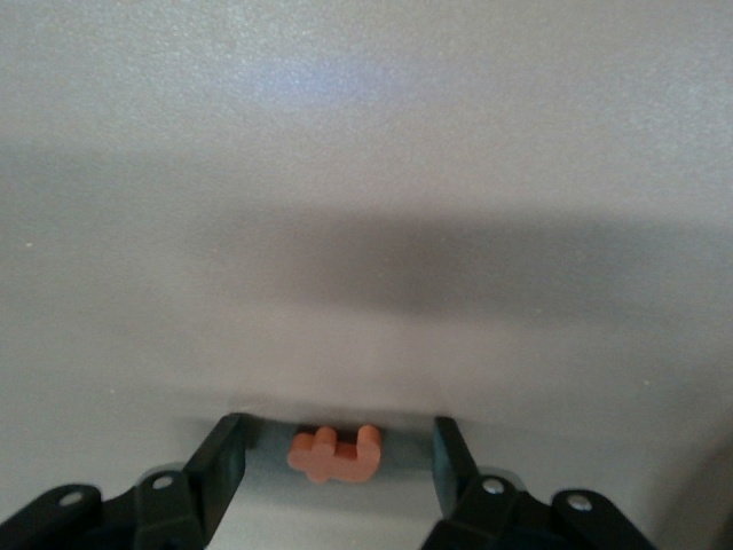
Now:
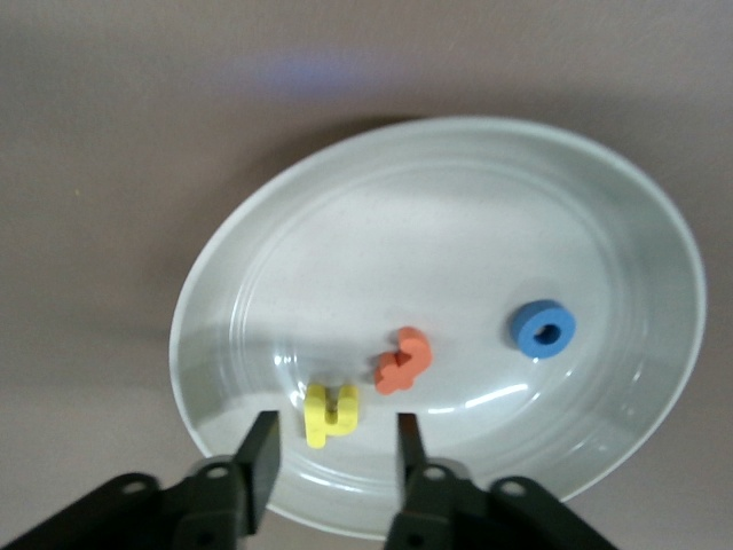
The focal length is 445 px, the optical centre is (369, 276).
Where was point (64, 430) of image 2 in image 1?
out of view
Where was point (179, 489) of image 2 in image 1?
on the gripper
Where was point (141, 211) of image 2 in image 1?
[707, 406]
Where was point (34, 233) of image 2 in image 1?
[580, 421]
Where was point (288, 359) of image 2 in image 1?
out of view
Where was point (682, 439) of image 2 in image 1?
out of view
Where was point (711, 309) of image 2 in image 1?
out of view
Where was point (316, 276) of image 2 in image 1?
out of view
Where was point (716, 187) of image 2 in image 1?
out of view
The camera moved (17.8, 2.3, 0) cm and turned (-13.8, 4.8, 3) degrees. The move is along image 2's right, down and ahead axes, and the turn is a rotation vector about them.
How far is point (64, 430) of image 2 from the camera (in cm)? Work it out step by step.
In image 1: out of view, so can't triangulate
Depth: about 20.3 cm
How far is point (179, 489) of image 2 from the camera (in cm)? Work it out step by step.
In image 1: it moves with the camera, so can't triangulate
Depth: about 11.7 cm
